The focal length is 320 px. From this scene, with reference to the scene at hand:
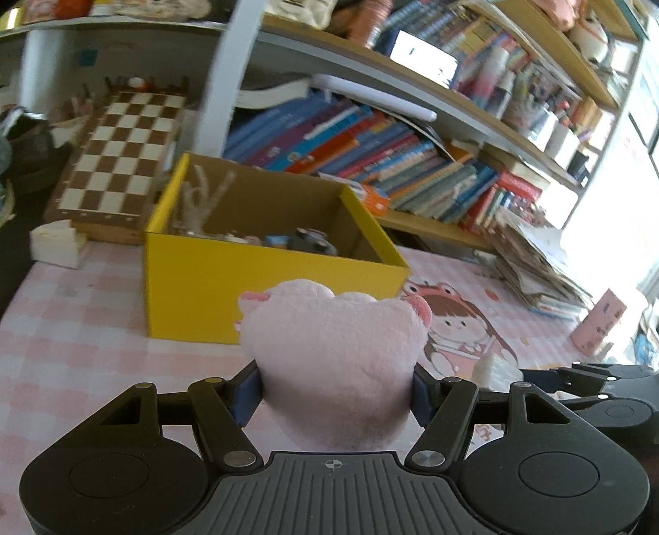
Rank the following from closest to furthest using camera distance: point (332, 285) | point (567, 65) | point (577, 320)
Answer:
point (332, 285)
point (567, 65)
point (577, 320)

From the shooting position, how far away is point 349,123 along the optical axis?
1.861 feet

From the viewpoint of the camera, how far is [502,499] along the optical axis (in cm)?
4.0

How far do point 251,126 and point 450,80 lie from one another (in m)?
0.388

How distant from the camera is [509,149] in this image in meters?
0.737

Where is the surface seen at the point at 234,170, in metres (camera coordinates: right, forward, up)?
(-0.128, 0.405, 0.131)

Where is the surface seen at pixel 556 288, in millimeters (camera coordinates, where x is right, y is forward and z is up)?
(554, 640, -44)

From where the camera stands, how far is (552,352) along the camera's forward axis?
0.519 metres

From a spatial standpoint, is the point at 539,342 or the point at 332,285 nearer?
the point at 332,285

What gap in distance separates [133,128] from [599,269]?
1.145 m

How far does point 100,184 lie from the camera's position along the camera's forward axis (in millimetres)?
335

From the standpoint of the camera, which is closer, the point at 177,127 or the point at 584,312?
the point at 177,127

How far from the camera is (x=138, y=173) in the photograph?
36.4 cm

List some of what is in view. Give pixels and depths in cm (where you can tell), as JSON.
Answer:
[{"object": "open yellow box", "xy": [264, 284]}, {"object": "chessboard", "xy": [119, 162], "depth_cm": 35.8}, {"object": "white block", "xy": [57, 246]}, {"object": "pink plush paw", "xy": [334, 360], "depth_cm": 11.4}]

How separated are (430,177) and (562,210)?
49.2cm

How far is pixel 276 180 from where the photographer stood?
430 mm

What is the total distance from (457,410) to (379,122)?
60.2 cm

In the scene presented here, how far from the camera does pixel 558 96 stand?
0.505 m
